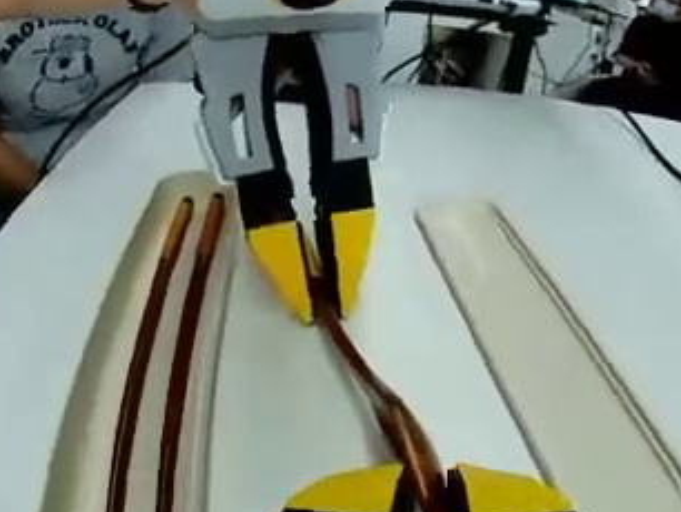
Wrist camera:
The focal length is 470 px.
The utensil at pixel <374, 370> sits one hundred eighty-six millimetres from the camera.
Taking pixel <152, 339> as the reference, pixel <203, 208> is farther away by eighty-four millimetres.
The camera's distance to pixel <657, 392> is greater than its distance to pixel <499, 490> by eighty-two millimetres.
Along the camera's viewing axis, pixel <368, 306> is two hundred eighteen millimetres out.
The distance between the camera and pixel <317, 76> comes out to one hundred ninety-seven millimetres.
Seen from the camera, pixel <301, 410> lies at a depth of one hundred seventy millimetres.
As the crow flies, pixel <317, 76> to the utensil at pixel <374, 370> is one hundred twenty-eight millimetres.
The vector from pixel <152, 339> to pixel <657, 392> has a length of two hundred twenty-six millimetres.
